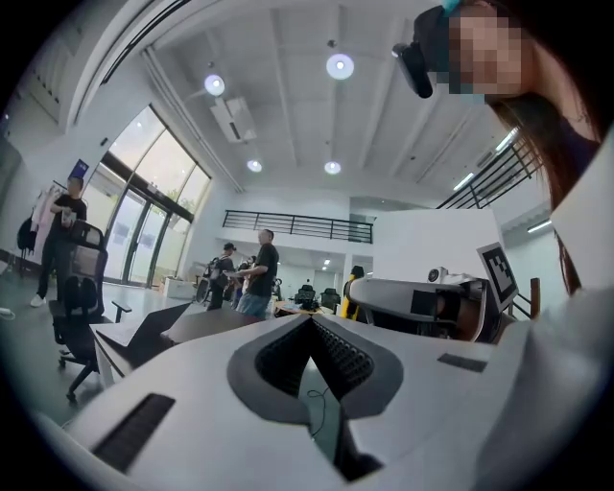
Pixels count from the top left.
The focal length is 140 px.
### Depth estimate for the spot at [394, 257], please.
334 cm

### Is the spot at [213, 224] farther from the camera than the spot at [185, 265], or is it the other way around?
the spot at [213, 224]

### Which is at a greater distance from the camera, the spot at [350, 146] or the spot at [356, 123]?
the spot at [350, 146]

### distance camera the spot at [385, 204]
589 cm

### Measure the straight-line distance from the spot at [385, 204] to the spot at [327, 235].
324 cm

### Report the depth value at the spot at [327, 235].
496 cm

